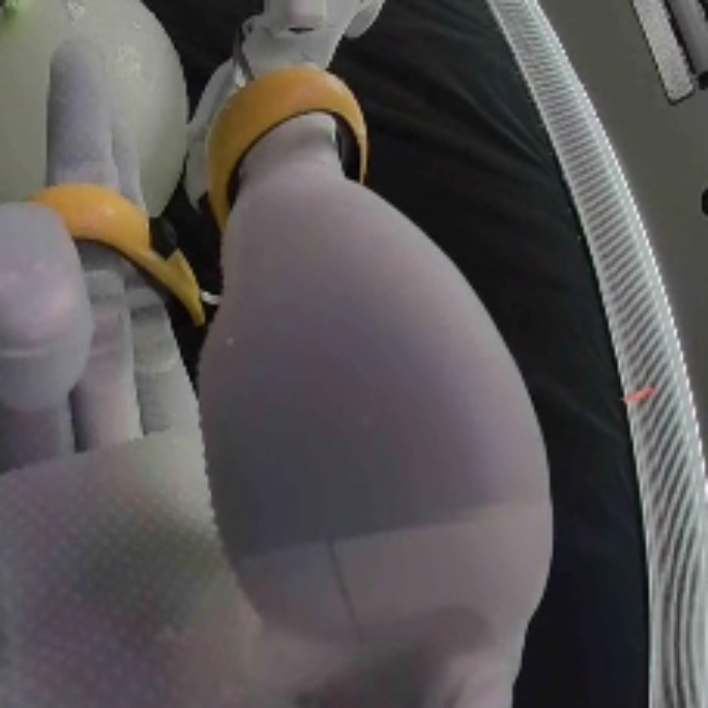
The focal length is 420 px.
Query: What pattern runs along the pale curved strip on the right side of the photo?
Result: Fine parallel ridges
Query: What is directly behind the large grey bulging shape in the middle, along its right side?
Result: Black cloth
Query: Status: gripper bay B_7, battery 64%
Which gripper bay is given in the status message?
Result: B_7
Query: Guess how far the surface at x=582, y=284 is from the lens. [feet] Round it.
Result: Approximately 5 feet
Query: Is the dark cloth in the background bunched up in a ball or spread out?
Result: The dark cloth is spread out.
